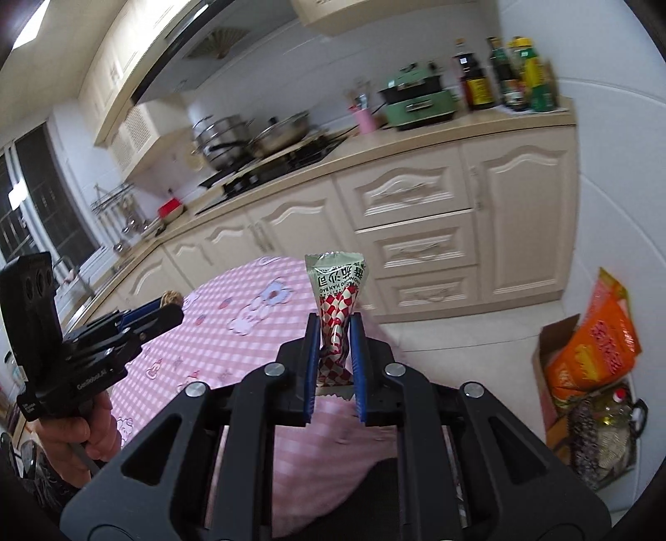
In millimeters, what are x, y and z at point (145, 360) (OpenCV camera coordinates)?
(-412, 225, 413)

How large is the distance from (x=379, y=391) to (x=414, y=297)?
0.996 metres

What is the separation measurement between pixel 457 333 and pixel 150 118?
2.018 m

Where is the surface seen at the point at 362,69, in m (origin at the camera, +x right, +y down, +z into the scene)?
(0.131, -0.893, 0.985)

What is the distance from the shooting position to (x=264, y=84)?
114.3cm

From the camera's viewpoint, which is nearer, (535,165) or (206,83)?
(535,165)

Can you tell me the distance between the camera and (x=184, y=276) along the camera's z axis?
145.6 centimetres

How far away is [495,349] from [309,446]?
93.5 cm

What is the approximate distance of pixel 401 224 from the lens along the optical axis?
827mm

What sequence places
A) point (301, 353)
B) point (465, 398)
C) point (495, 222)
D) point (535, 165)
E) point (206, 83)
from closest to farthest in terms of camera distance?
1. point (465, 398)
2. point (301, 353)
3. point (535, 165)
4. point (495, 222)
5. point (206, 83)

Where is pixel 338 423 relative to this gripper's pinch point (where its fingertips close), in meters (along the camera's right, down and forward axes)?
(0.002, 0.122, 0.078)

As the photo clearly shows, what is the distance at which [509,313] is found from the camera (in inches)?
36.03

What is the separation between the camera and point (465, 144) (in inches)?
23.88

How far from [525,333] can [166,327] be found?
1.136 metres

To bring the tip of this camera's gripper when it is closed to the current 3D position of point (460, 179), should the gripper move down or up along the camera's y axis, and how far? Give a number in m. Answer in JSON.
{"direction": "up", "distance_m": 0.264}

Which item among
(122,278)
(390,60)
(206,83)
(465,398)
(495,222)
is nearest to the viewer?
(465,398)

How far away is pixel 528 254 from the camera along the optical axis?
2.406 ft

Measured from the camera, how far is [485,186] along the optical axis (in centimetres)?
65.7

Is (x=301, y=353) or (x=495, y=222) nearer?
(x=301, y=353)

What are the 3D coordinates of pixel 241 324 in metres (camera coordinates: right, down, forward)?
(-0.153, 0.111, 0.391)

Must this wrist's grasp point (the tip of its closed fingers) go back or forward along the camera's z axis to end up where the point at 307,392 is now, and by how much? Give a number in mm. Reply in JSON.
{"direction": "back", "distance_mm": 58}

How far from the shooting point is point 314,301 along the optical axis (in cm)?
37.0

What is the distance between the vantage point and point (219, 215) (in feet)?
3.426

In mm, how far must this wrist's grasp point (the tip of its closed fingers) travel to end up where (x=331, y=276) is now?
27

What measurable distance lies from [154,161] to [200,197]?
1.834ft

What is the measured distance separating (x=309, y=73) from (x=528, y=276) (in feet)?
4.476
